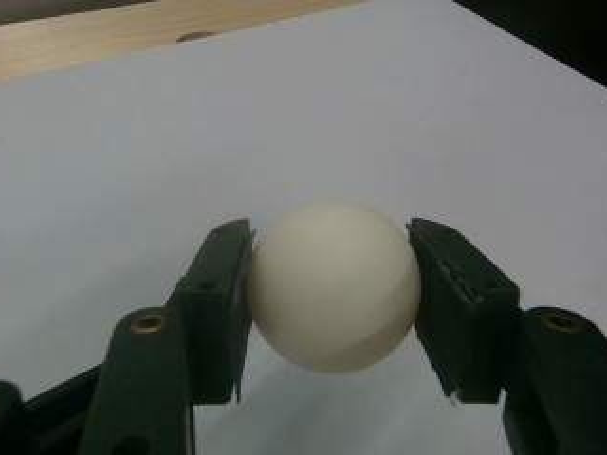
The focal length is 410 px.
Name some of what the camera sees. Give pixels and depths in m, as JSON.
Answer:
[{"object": "cream ball", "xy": [334, 283], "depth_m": 0.073}]

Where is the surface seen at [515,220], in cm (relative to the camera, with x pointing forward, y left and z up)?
(22.3, -11.3, 0.4)

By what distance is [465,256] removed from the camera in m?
0.073

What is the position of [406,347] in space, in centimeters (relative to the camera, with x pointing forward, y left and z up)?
(16.5, -4.1, -4.8)

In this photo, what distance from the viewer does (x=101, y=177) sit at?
0.625ft

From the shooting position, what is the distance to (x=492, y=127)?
274 mm

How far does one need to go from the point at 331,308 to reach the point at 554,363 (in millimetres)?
35

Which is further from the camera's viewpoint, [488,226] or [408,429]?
[488,226]

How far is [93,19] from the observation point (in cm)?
30.9

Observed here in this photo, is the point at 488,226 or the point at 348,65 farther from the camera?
the point at 348,65

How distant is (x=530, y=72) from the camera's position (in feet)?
1.086

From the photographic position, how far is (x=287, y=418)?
14.1 centimetres

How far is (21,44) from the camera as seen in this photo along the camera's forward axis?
0.276 metres

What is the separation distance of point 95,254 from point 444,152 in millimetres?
197

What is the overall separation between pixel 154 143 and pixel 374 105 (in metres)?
0.140

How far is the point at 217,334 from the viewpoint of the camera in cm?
7.4

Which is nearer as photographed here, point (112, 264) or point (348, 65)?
point (112, 264)

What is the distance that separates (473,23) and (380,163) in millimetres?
228
